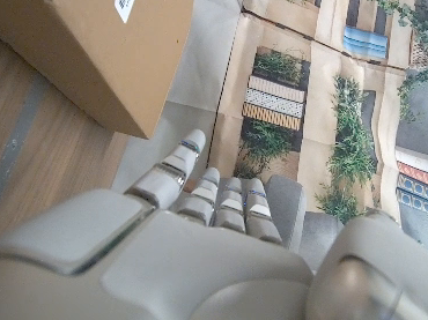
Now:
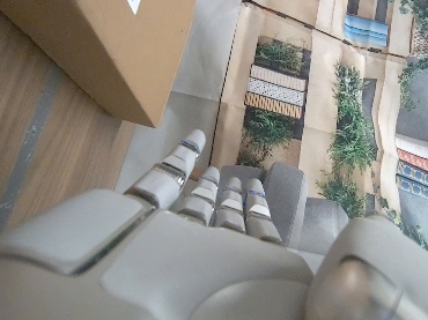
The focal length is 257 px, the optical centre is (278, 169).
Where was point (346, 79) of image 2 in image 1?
[345, 90]
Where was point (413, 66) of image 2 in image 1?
[412, 78]
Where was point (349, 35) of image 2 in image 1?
[348, 46]
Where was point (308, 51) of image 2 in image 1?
[307, 62]
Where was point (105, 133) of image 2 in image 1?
[96, 146]
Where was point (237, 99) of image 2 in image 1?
[235, 110]
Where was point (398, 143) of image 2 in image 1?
[398, 156]
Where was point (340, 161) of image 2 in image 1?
[340, 174]
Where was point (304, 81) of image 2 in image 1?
[303, 92]
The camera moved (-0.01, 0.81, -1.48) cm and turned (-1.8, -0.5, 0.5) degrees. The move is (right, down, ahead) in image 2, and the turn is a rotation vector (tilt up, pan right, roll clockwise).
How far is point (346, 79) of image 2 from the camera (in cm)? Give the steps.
Same point in image 1: (345, 90)
Lens distortion: small, but non-square pixels can throw off triangulation
Estimated depth ≈ 63.6 cm
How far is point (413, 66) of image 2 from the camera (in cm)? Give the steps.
Same point in image 1: (412, 78)
Lens distortion: small, but non-square pixels can throw off triangulation
Estimated depth ≈ 67.7 cm
